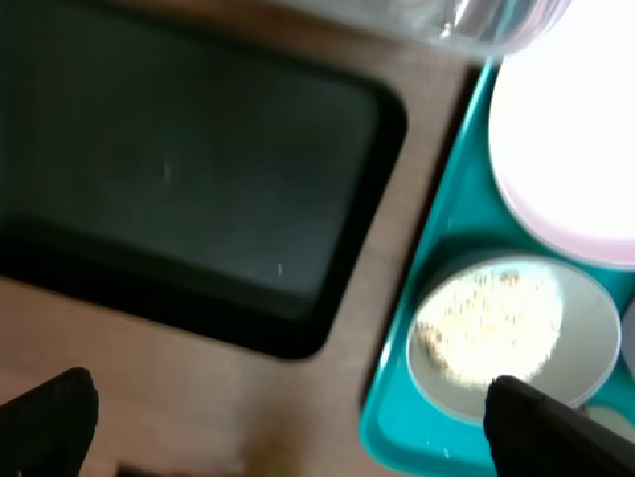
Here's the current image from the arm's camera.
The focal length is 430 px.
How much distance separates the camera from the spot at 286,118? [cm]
The camera is 26.1 cm from the spot at 286,118.
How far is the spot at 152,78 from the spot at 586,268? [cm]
30.1 cm
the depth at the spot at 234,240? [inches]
Maybe 11.6 in.
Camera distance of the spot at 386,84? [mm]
253 mm or so.
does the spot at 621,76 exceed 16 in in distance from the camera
no
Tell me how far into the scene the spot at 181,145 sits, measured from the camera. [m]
Estimated at 0.270 m.
